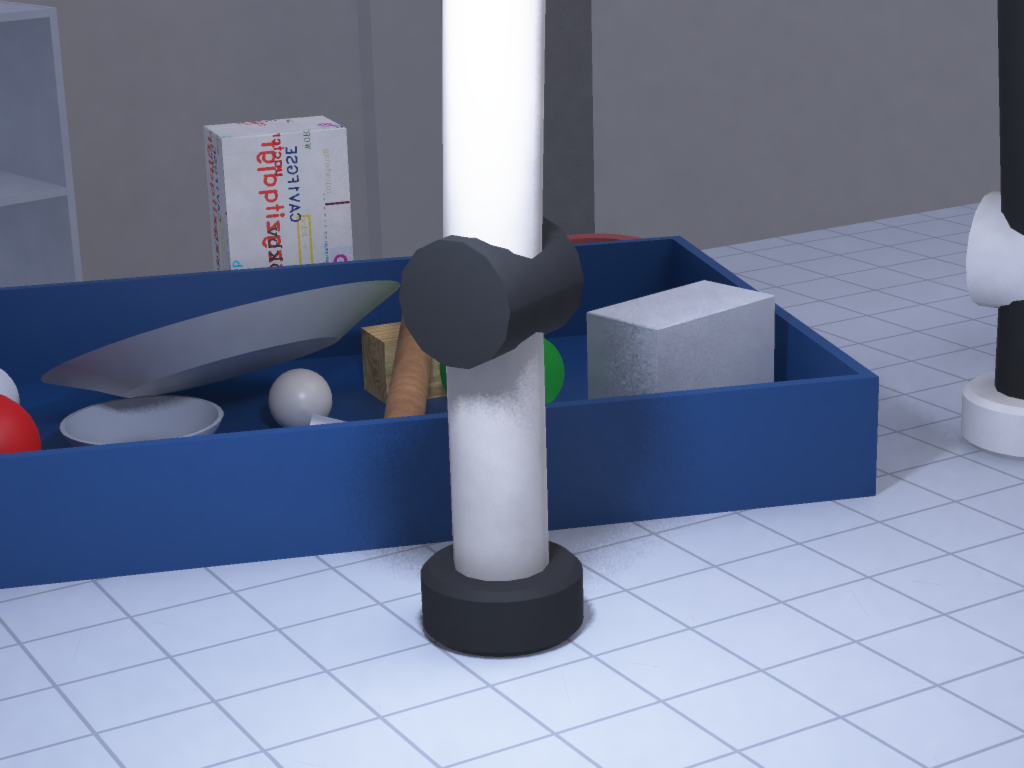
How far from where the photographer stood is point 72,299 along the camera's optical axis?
140.0 centimetres

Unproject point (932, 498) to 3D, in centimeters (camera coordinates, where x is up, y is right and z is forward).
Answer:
(-6.9, 25.2, 113.7)

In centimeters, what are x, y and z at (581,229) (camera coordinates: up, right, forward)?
(32.9, 14.8, 404.9)

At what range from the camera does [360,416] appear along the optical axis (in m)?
1.311

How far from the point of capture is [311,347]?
50.57 inches

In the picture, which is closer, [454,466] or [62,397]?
[454,466]

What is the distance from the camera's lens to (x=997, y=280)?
118.3 centimetres

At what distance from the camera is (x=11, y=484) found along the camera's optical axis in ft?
3.376

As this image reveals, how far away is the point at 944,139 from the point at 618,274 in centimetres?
264.7

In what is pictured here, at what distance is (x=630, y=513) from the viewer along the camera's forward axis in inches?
43.79

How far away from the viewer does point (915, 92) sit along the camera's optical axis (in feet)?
12.928

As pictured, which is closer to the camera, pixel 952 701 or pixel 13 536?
pixel 952 701

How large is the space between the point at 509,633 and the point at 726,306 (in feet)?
1.091

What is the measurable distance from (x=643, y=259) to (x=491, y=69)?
2.064ft

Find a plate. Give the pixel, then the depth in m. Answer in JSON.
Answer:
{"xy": [223, 342], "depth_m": 1.183}

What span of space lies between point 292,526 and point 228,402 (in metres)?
0.299

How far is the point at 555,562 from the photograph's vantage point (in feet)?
3.173

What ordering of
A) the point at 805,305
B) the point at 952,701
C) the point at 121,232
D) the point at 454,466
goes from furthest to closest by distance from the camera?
the point at 121,232 > the point at 805,305 > the point at 454,466 > the point at 952,701
